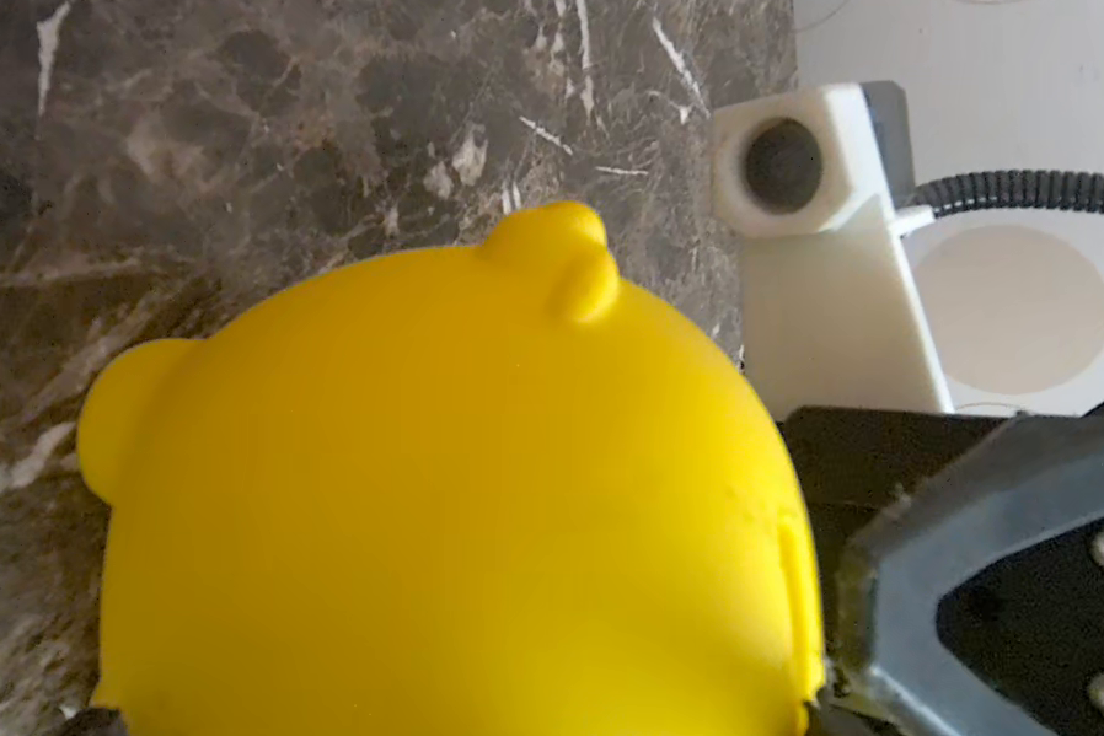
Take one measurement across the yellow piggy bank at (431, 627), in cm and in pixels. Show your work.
Actual size ≈ 8.3 cm
Edge pixels: (102, 651), (817, 601)
Size in pixels = √((817 − 102)² + (651 − 601)²) = 717 px
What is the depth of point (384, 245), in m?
0.191
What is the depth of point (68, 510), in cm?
13.3
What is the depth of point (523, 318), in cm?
9.9
